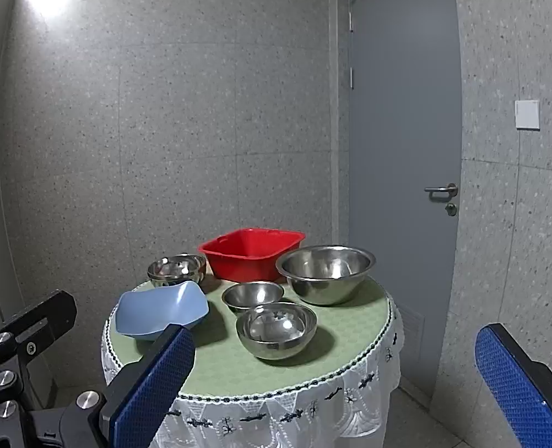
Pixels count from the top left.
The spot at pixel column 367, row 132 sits 169 cm from the camera.
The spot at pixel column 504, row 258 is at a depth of 95 cm.
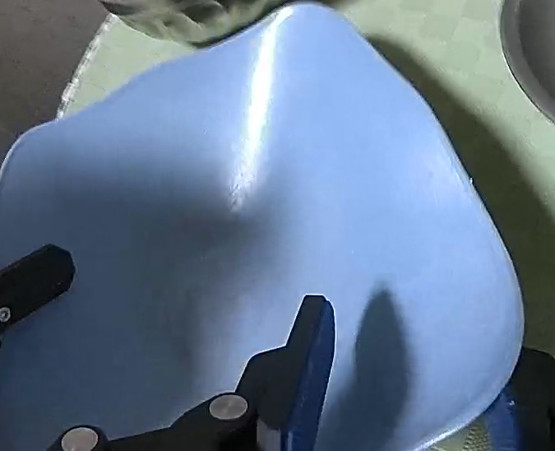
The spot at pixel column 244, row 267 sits 21 cm from the camera.
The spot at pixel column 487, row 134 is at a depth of 19 cm.
